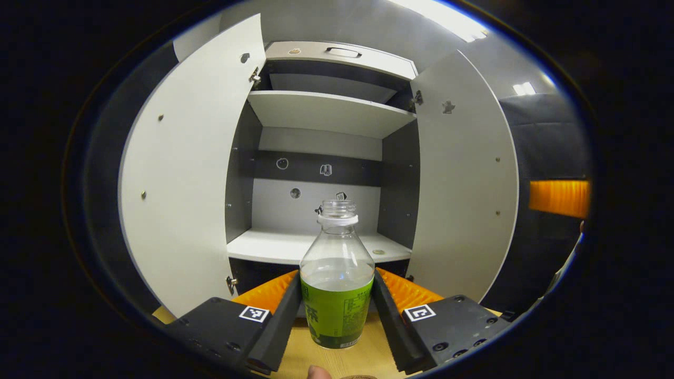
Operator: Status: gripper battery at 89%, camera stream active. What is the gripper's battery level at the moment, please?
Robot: It is at 89%.
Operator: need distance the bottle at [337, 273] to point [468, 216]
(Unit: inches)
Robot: They're about 10.8 inches apart.
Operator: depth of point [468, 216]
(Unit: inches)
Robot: Its depth is about 9.2 inches.
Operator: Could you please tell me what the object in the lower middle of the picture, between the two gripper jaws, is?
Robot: It is a clear plastic bottle with a green label.
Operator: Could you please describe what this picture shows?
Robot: A fisheye view shows a gripper with black and orange jaws holding a clear bottle with a green label in front of a white and dark grey cabinet whose doors stand open.
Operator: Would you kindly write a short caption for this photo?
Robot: A gripper holds a bottle in front of an open cabinet.
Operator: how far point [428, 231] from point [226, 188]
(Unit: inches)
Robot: ~19.4 inches
